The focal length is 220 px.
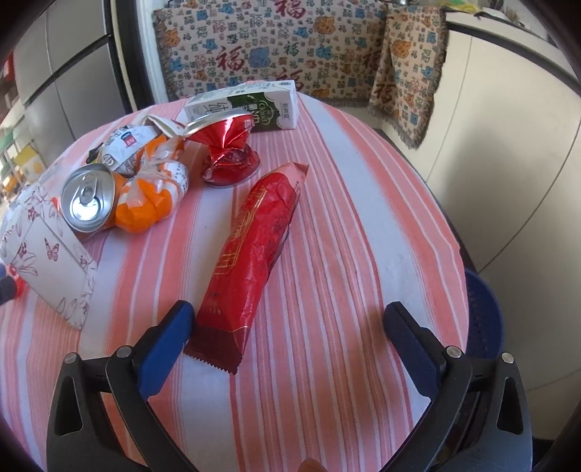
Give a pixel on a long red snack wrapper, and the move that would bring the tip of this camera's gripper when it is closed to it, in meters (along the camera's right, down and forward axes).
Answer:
(251, 254), offset (-0.018, -0.030, -0.026)

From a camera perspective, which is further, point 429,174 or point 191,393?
point 429,174

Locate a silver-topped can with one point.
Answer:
(87,198)

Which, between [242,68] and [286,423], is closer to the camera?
[286,423]

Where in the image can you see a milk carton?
(247, 105)

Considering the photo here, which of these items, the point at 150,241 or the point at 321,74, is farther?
the point at 321,74

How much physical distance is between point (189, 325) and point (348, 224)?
11.2 cm

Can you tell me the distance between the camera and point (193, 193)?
0.169 m

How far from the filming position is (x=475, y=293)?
345 mm

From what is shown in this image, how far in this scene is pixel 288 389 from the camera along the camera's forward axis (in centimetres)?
8.7

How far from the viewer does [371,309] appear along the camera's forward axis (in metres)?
0.110

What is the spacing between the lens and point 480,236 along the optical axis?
1.592 ft

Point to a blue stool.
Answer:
(483, 312)

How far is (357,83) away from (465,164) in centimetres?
60.4

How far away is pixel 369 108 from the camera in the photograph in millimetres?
834

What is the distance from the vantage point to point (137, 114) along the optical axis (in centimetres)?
32.4

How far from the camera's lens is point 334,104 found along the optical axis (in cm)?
89.0

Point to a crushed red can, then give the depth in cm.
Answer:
[227,153], 14.4 cm

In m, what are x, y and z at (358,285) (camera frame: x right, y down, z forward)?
(0.039, 0.025, 0.119)

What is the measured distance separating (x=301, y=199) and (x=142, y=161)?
134mm

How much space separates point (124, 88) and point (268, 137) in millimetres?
983

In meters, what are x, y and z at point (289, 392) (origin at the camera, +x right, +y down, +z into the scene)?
(0.001, 0.070, 0.086)
